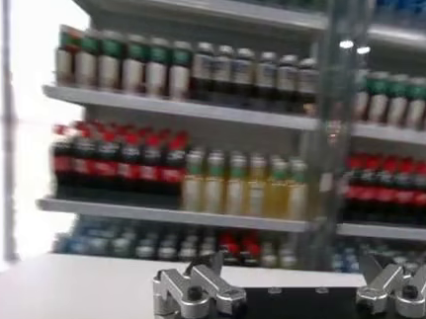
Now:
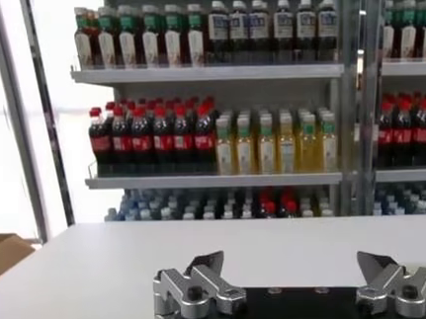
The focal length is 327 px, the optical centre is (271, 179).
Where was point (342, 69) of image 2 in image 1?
[315, 124]
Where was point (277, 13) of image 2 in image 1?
[261, 63]
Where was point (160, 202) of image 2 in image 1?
[115, 232]
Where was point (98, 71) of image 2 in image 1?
[72, 89]
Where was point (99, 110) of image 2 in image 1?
[63, 128]
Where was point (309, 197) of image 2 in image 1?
[271, 242]
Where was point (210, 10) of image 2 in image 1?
[197, 50]
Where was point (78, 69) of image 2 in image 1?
[52, 84]
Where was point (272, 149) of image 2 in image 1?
[241, 191]
